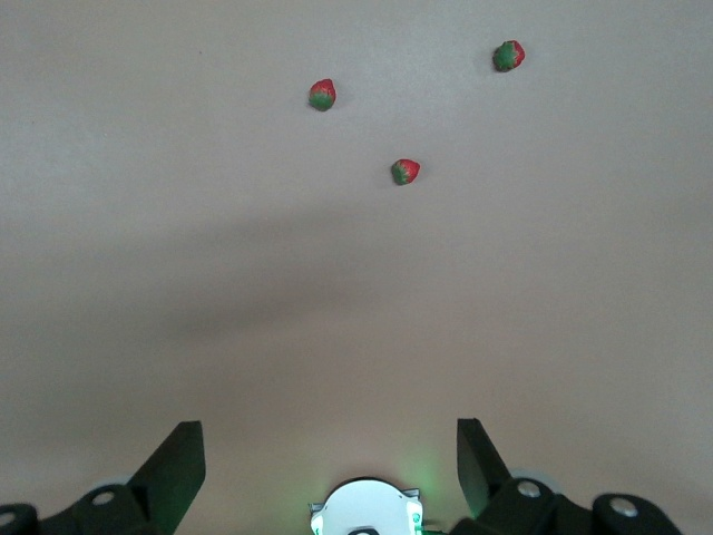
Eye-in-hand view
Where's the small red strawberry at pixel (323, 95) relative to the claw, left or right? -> For the small red strawberry at pixel (323, 95), it's left.
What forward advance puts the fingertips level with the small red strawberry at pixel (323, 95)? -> It's 15.1 inches.
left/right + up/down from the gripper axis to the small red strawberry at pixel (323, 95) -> The sideways and vertical offset from the gripper's axis to the small red strawberry at pixel (323, 95) is 1.1 inches left and 8.9 inches up.
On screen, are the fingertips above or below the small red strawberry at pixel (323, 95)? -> The fingertips appear below the small red strawberry at pixel (323, 95) in the frame.
